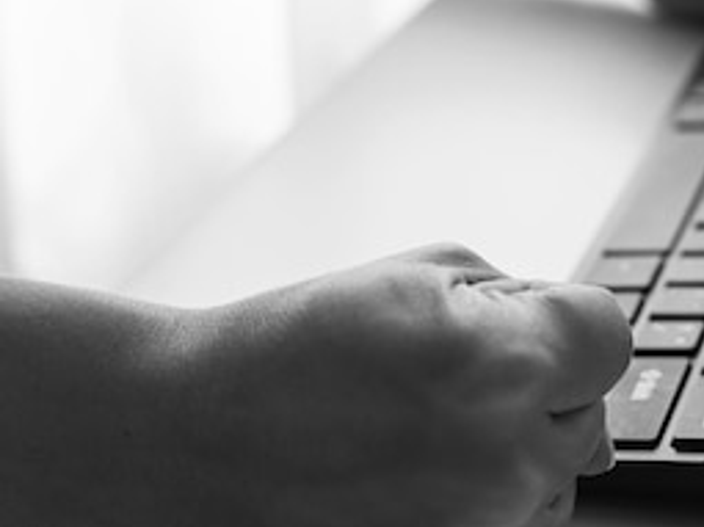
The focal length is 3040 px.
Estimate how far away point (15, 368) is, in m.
0.858
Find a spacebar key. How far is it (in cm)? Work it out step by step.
Location: (663, 191)
Edge pixels: (622, 252), (702, 131)
Size in pixels = √((702 - 622)² + (252 - 131)²) = 145 px
Real size ≈ 5.1 cm
Depth = focal length × real size / size in pixels = 3040 × 5.1 / 145 = 106.9 cm
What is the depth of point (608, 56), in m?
1.279
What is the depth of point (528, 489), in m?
0.820
